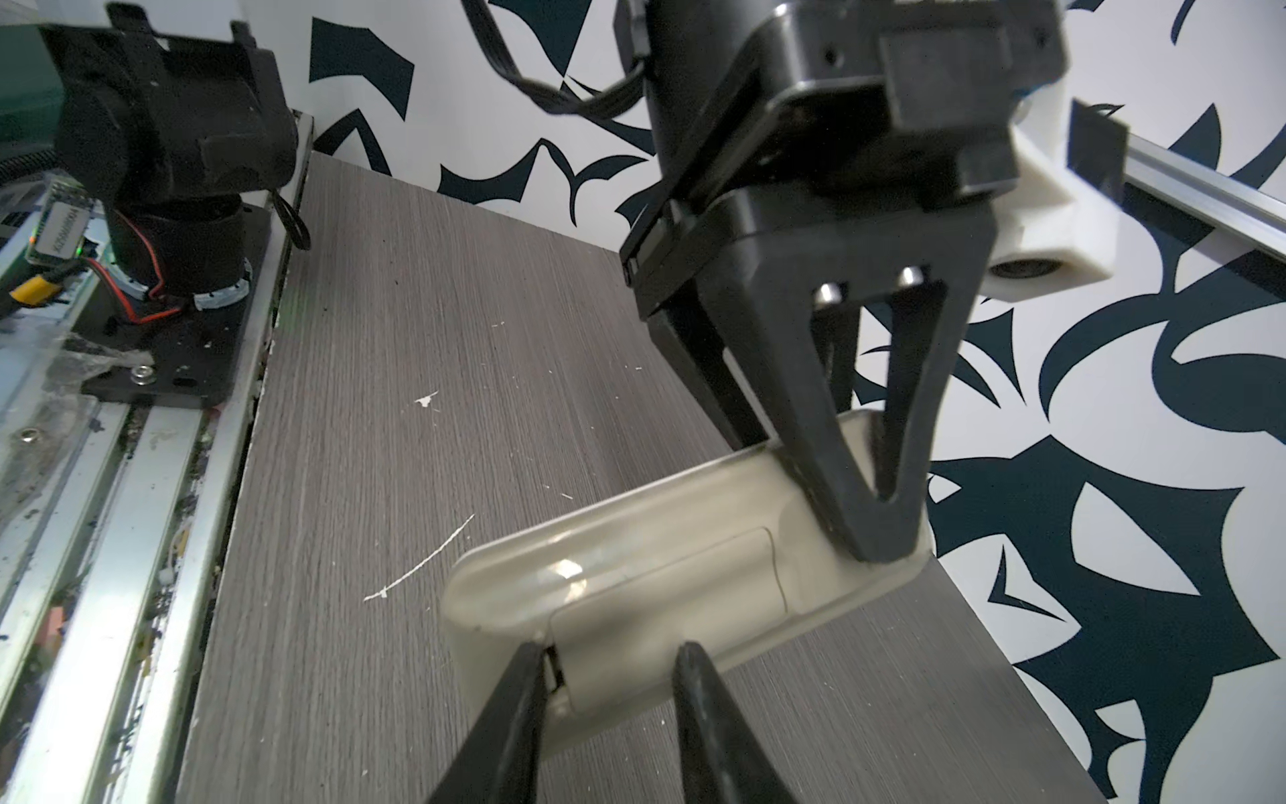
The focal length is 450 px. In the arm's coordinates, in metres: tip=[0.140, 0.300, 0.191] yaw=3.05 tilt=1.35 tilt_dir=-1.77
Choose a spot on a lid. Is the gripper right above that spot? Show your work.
Lid: at (682, 585)
Where the gripper would land: (602, 669)
Offset right in the image ≈ 0.014 m
Offset up in the image ≈ 0.014 m
Image right, in the arm's axes = (cos(yaw), sin(yaw)) = (cos(3.05), sin(3.05)) = (-0.996, 0.091)
Image up, in the arm's axes = (-sin(yaw), cos(yaw)) = (-0.091, -0.996)
Move = offset right · image right + offset up · image up = 0.014 · (-0.996, 0.091) + 0.014 · (-0.091, -0.996) = (-0.015, -0.013) m
Target = tip + move = (0.140, 0.300) + (-0.015, -0.013) = (0.125, 0.287) m
Distance to move = √((-0.015)² + (-0.013)²) = 0.01985 m
Lined up (within 0.02 m)? 0.01985 < 0.02, so yes
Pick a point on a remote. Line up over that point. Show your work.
Remote: at (501, 578)
Where the gripper would land: (602, 669)
Offset right in the image ≈ -0.025 m
Offset up in the image ≈ 0.013 m
Image right, in the arm's axes = (cos(yaw), sin(yaw)) = (cos(3.05), sin(3.05)) = (-0.996, 0.091)
Image up, in the arm's axes = (-sin(yaw), cos(yaw)) = (-0.091, -0.996)
Move = offset right · image right + offset up · image up = -0.025 · (-0.996, 0.091) + 0.013 · (-0.091, -0.996) = (0.024, -0.015) m
Target = tip + move = (0.140, 0.300) + (0.024, -0.015) = (0.164, 0.285) m
Distance to move = √(0.024² + (-0.015)²) = 0.028 m
Already lined up (within 0.02 m)? 0.028 ≥ 0.02, so no
